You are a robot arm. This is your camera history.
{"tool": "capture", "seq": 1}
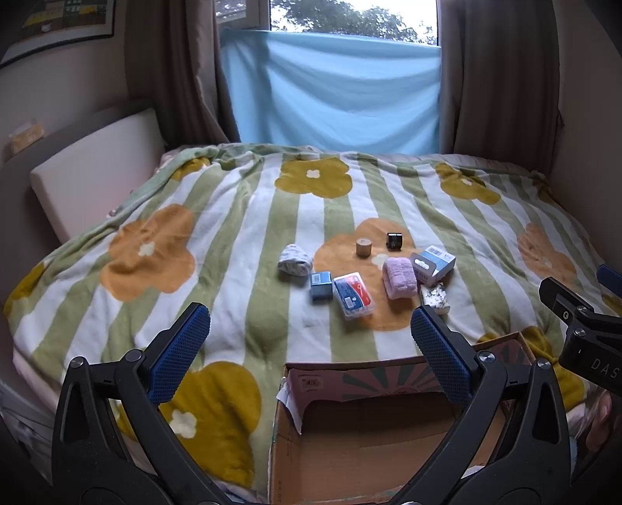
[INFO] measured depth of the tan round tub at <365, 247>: 47.8 cm
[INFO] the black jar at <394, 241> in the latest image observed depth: 47.9 cm
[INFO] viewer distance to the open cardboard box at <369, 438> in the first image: 23.3 cm
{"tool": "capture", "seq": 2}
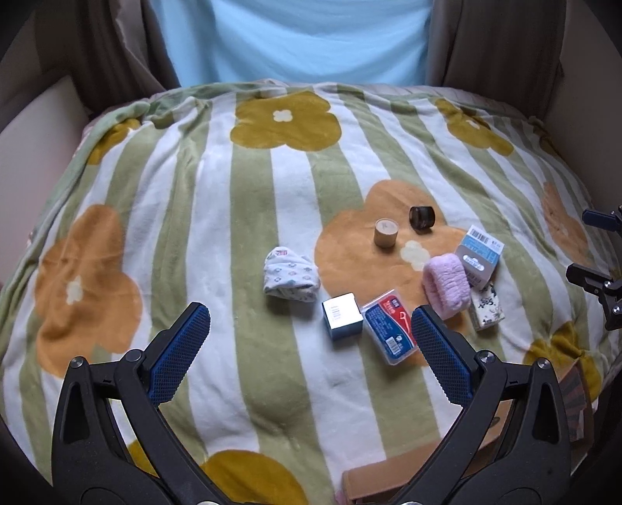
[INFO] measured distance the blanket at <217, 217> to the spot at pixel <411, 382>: 35.6 cm
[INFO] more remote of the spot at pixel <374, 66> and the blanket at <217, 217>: The spot at pixel <374, 66>
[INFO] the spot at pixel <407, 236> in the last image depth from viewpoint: 34.0 cm
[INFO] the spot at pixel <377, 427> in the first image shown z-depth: 24.5 cm
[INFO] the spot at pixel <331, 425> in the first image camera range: 25.3 cm
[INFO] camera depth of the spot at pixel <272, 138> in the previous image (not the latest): 95.8 cm
